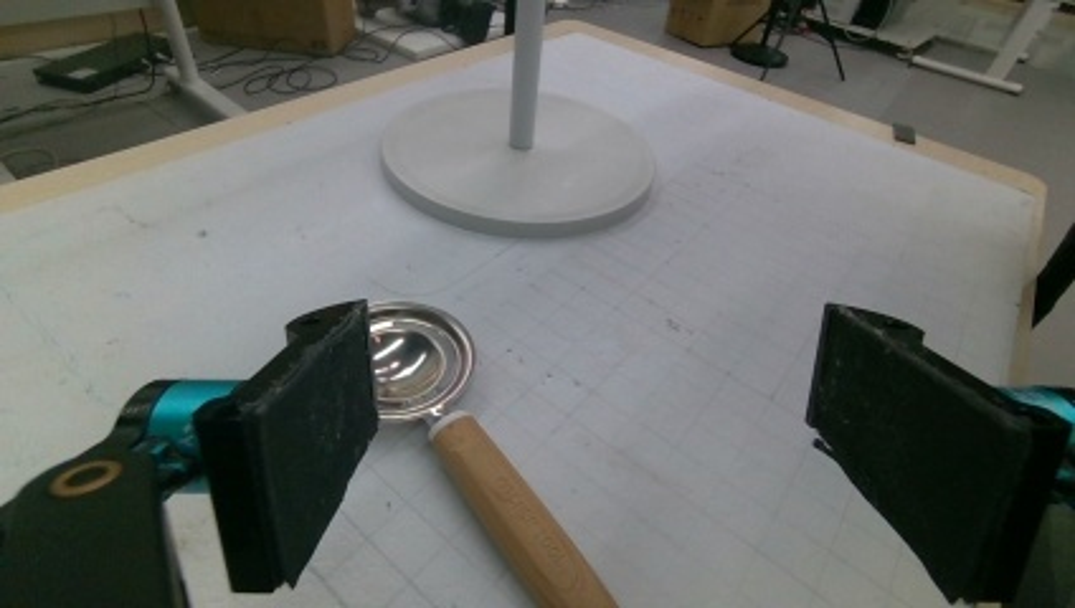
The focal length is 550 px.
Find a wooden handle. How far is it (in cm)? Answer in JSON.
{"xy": [551, 566], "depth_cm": 19.2}
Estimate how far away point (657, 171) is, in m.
0.438
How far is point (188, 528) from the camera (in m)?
0.204
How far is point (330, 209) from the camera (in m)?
0.358
